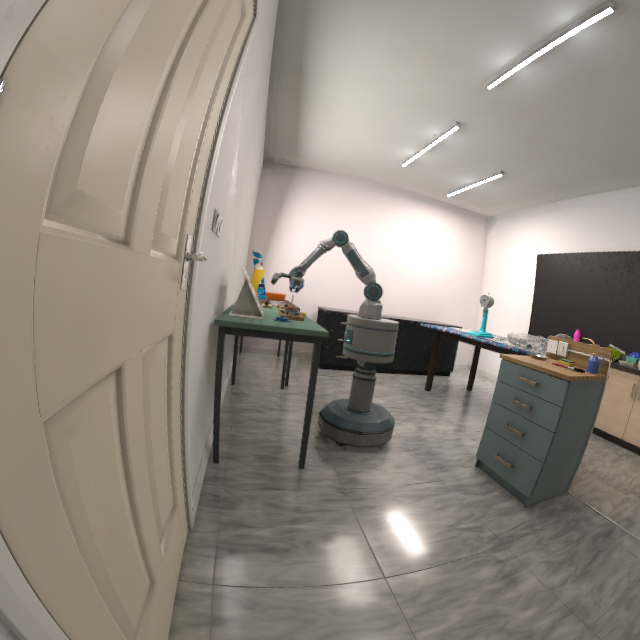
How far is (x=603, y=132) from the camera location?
150.7cm

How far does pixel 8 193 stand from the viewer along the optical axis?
5.51 inches

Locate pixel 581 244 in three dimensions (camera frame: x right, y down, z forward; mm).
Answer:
(3246, -937, 2854)

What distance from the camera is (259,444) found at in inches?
70.73

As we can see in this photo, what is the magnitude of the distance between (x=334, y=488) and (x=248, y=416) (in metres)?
0.968

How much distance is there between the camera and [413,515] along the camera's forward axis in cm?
123.9

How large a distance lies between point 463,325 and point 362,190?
273.0 centimetres

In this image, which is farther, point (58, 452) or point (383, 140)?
point (383, 140)

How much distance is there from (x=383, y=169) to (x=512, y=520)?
13.115ft

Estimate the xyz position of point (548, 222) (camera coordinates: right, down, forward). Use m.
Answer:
(3.179, -1.356, 3.401)

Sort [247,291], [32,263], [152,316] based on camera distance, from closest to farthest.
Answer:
[32,263] → [152,316] → [247,291]

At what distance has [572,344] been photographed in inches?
59.94

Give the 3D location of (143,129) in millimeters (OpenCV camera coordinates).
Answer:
(-270, -292, 364)

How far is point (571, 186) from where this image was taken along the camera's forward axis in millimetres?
2658

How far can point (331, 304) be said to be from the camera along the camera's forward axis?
4390 mm

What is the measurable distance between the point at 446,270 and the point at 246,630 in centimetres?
498.0

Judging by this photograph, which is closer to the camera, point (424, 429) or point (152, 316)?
point (152, 316)

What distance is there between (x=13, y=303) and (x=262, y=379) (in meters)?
3.045

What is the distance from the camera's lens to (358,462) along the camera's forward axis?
1730 millimetres

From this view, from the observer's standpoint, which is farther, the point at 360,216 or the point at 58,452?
the point at 360,216

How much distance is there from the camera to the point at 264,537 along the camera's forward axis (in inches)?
40.07

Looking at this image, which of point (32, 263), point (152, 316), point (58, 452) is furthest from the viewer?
point (152, 316)

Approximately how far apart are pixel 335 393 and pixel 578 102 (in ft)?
11.071
